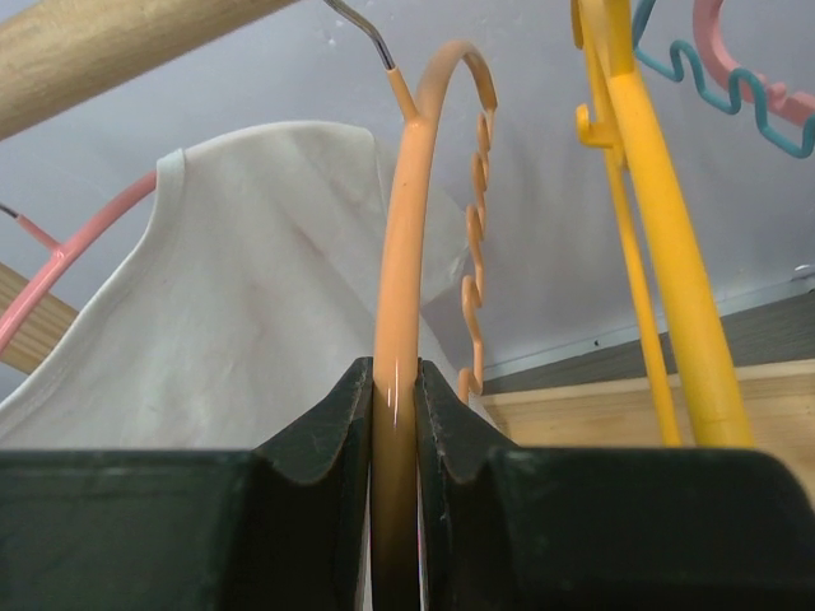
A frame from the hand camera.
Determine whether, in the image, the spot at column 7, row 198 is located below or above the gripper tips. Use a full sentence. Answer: The spot at column 7, row 198 appears above the gripper tips in the image.
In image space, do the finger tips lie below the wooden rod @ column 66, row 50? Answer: Yes.
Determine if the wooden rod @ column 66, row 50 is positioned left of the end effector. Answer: Yes.
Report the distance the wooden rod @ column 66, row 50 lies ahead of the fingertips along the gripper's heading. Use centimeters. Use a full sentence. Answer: Measured along the approach axis, the fingertips are short of the wooden rod @ column 66, row 50 by 7.1 cm.
